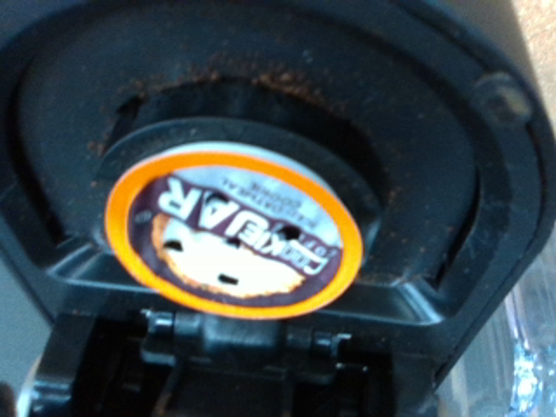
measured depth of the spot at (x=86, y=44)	8.8 cm.
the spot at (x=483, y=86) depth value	7.4 cm.
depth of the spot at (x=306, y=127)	8.9 cm.
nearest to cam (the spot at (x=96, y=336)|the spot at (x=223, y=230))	The spot at (x=223, y=230).
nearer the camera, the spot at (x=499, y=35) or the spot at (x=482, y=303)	The spot at (x=499, y=35).
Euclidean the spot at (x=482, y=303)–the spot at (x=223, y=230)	6.2 cm.
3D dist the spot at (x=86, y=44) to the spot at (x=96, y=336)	9.4 cm.
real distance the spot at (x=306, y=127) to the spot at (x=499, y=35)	3.2 cm.
